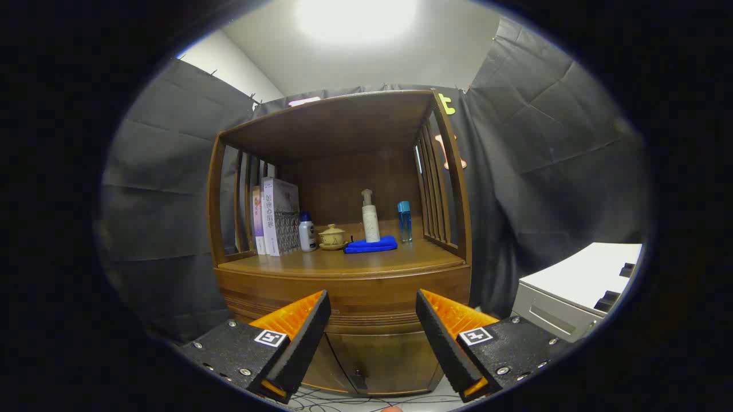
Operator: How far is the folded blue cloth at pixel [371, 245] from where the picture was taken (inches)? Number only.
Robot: 19.2
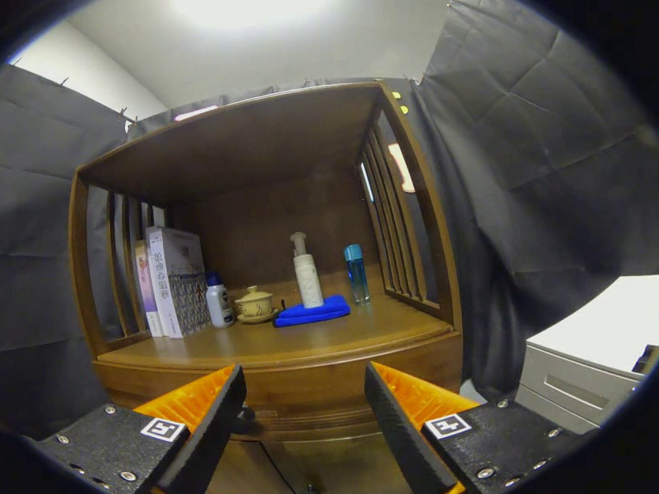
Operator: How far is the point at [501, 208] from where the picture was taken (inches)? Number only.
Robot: 35.3
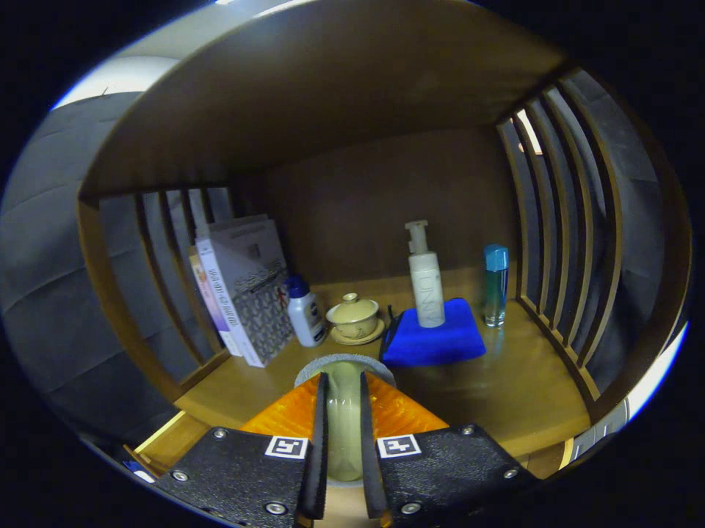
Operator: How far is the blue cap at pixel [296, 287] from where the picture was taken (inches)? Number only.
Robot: 14.3
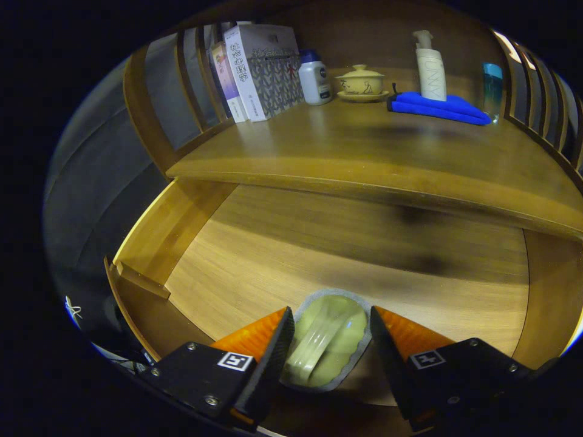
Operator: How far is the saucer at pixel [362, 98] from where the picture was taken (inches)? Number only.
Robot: 9.7
